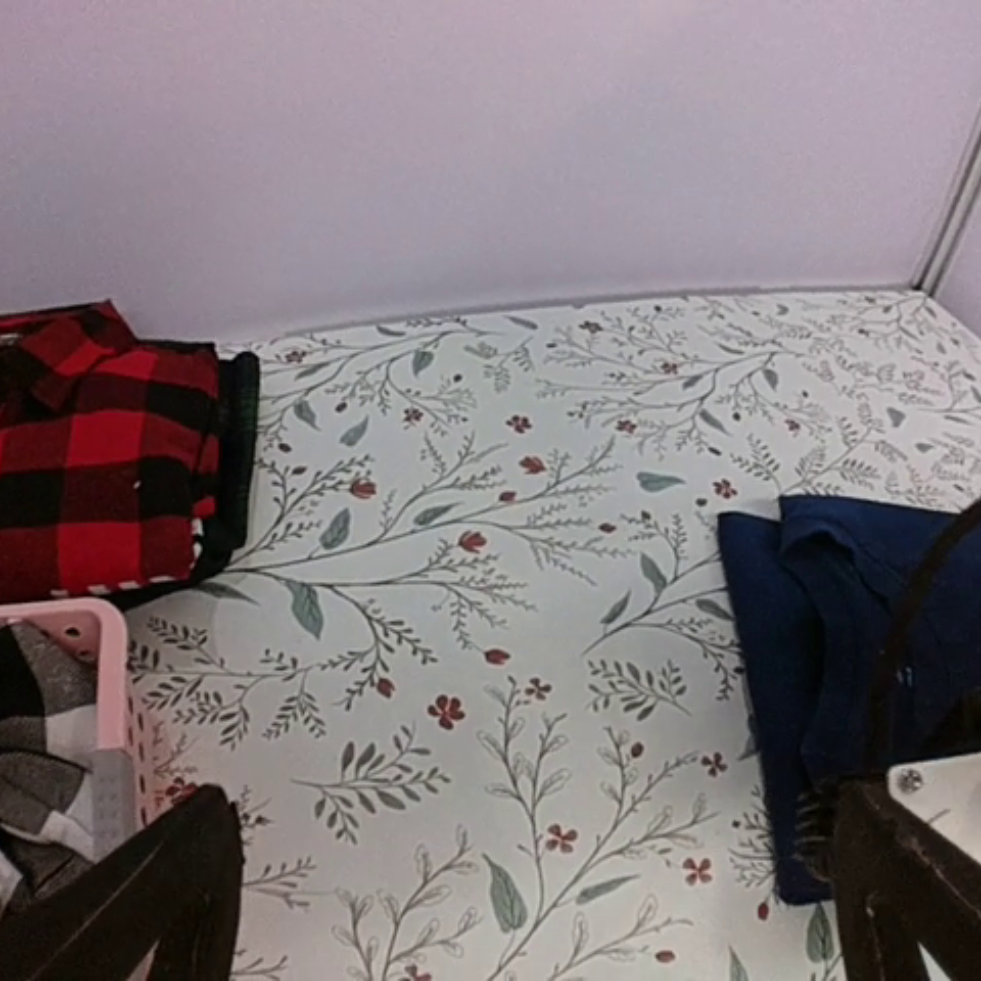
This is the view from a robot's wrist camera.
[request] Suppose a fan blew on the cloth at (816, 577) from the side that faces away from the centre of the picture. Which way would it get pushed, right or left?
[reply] left
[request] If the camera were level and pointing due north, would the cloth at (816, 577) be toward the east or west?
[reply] east
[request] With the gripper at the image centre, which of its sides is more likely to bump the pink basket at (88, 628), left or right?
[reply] left
